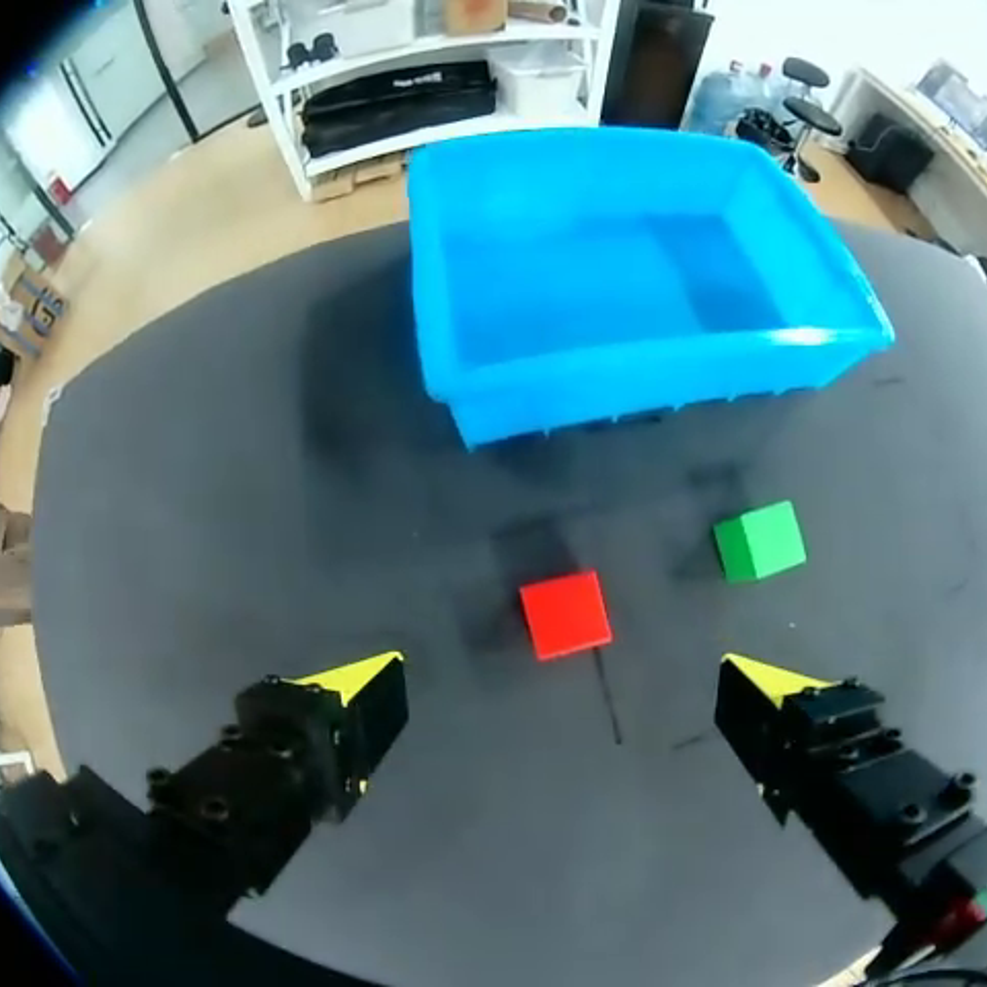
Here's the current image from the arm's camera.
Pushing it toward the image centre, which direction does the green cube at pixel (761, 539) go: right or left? Left
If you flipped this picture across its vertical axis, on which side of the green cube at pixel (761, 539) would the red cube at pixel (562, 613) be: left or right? Right
